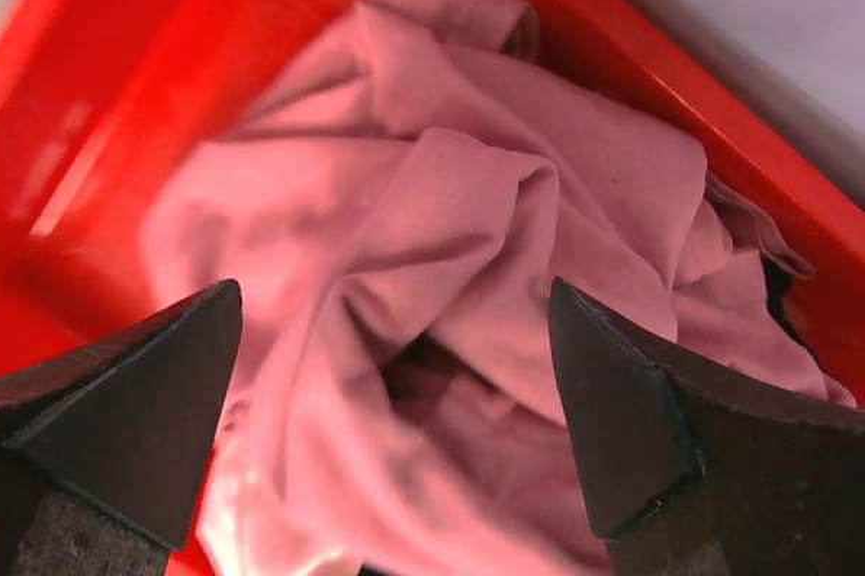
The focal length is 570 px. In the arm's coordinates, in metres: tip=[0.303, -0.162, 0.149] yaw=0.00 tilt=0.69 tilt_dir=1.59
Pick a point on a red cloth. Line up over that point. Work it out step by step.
Red cloth: at (408, 187)
Going straight down, the gripper lands at: (392, 291)
Gap right in the picture ≈ 0.004 m
Gap up in the picture ≈ 0.025 m
Picture right, in the arm's axes = (cos(yaw), sin(yaw)) = (cos(0.00), sin(0.00)) = (1.000, 0.000)
Picture up, in the arm's axes = (-sin(yaw), cos(yaw)) = (0.000, 1.000)
Move = gap right × picture right + gap up × picture up = 0.004 × (1.000, 0.000) + 0.025 × (0.000, 1.000) = (0.004, 0.025) m
New position = tip + move = (0.303, -0.162) + (0.004, 0.025) = (0.307, -0.137) m
Distance to move = √(0.004² + 0.025²) = 0.025 m
Lined up before the move (within 0.02 m)? 0.025 ≥ 0.02, so no
